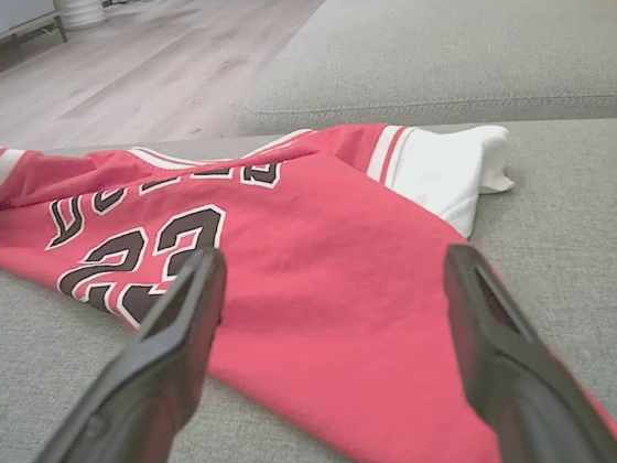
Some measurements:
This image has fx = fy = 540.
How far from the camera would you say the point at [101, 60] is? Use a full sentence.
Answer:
The range from the camera to the point at [101, 60] is 247.5 centimeters.
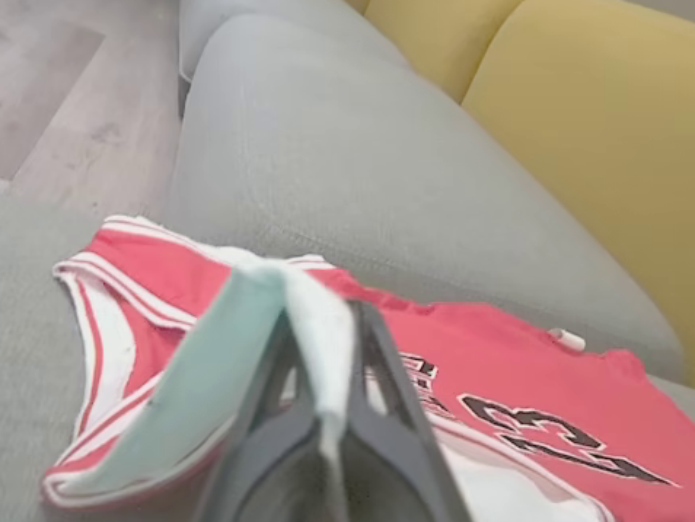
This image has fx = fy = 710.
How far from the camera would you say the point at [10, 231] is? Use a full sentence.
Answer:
The range from the camera to the point at [10, 231] is 38.1 centimeters.
